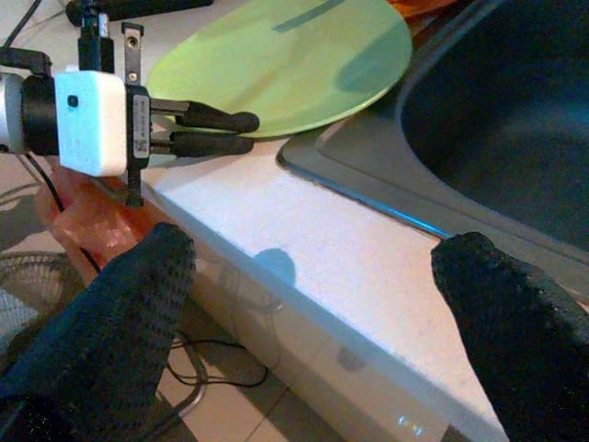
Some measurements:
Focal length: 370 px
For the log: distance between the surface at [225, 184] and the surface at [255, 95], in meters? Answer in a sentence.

A string stretched from the surface at [225, 184] to the surface at [255, 95] would measure 0.102 m.

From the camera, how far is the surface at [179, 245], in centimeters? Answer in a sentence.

Along the camera's viewing axis, the surface at [179, 245] is 9.3 cm out.

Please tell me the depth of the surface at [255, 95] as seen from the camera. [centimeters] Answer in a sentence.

The estimated depth of the surface at [255, 95] from the camera is 33.2 cm.

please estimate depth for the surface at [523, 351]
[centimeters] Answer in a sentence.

The surface at [523, 351] lies at roughly 6.8 cm from the camera.

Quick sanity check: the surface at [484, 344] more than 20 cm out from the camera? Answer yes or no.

no

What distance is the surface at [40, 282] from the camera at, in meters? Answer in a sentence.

The camera is separated from the surface at [40, 282] by 0.778 m.

